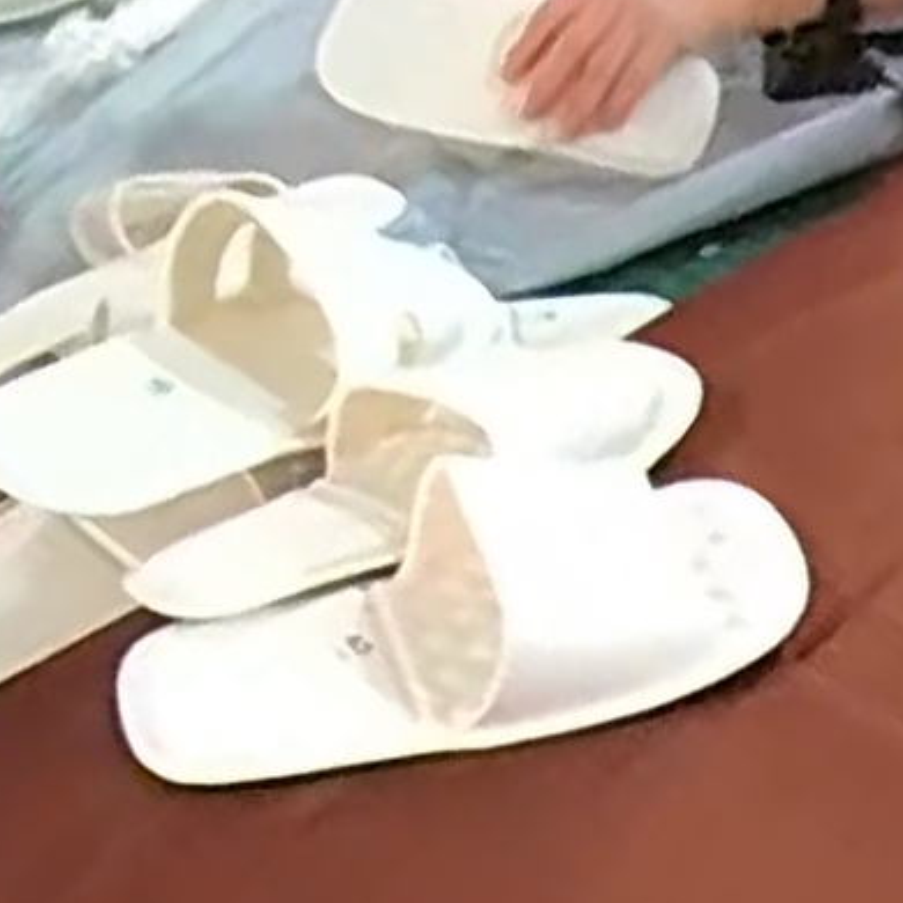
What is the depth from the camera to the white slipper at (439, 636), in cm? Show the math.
Opposite edges: (116, 676), (807, 561)
Real span parallel to the image plane ≈ 23.2 cm
Span in the image = √((807 − 116)² + (676 − 561)²) = 701 px
Focal length ≈ 1760 px
Distance from the camera = focal length × real span / span in the image = 1760 × 23.2 / 701 = 58.2 cm
